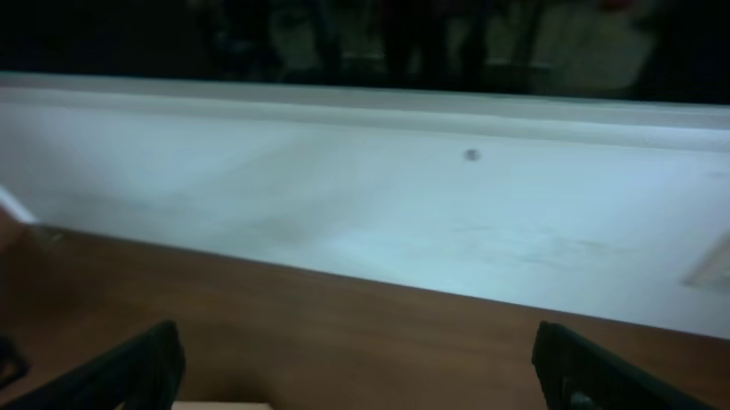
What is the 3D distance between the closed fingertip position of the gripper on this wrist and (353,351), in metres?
0.596

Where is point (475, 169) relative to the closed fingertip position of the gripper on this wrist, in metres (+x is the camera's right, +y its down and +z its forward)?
(0.151, -0.081, 0.396)

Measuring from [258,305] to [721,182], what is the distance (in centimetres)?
72.3

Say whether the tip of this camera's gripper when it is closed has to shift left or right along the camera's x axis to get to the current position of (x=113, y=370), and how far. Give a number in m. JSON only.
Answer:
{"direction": "left", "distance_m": 0.046}

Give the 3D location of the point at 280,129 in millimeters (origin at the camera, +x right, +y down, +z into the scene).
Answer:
(-116, -105, 524)

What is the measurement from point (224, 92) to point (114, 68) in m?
0.234

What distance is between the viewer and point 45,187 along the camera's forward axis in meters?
0.805

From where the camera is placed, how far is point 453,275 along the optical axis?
0.674 meters

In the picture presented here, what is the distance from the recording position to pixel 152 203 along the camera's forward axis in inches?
29.27

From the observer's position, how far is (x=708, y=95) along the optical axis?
422 mm

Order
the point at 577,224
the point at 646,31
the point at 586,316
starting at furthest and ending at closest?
the point at 586,316
the point at 577,224
the point at 646,31

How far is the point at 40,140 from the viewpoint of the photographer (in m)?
0.685

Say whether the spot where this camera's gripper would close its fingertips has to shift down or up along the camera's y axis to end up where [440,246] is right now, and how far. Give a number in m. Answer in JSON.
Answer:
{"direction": "down", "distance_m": 0.038}

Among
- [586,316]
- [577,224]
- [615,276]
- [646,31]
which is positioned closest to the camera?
[646,31]

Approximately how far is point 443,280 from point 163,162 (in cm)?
54.6

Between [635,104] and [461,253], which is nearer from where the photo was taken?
[635,104]

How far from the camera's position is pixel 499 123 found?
437 mm

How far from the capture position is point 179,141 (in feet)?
1.951

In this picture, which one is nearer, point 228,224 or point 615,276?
point 615,276

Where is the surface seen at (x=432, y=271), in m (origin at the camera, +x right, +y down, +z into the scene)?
(0.131, 0.125, 0.681)

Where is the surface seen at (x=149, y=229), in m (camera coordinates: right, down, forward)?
(-0.473, 0.058, 0.823)

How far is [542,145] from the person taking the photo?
0.442 metres

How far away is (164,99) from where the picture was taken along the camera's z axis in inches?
21.19

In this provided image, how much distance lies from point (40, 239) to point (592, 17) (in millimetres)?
1186

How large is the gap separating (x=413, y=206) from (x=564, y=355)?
491mm

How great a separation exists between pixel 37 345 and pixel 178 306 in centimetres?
25.6
